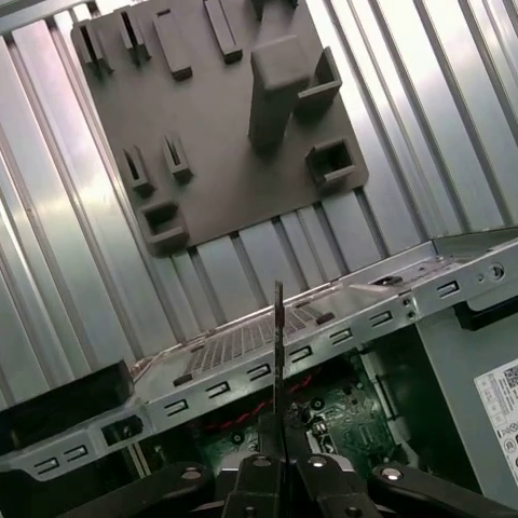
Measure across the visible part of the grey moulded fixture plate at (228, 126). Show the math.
Actual size ≈ 20.1 cm
Edge pixels: (110, 143), (335, 64)
Apparent size = √((335 - 110)² + (143 - 64)²) = 238 px
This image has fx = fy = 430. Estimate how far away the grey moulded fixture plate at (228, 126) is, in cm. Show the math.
Depth = focal length × actual size / apparent size = 430 × 20.1 / 238 = 36.3 cm
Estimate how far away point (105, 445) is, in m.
0.21
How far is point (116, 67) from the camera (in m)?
0.37
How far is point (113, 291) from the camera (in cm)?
37.6
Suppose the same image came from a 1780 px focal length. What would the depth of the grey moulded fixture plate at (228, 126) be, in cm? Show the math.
Depth = focal length × actual size / apparent size = 1780 × 20.1 / 238 = 150.3 cm
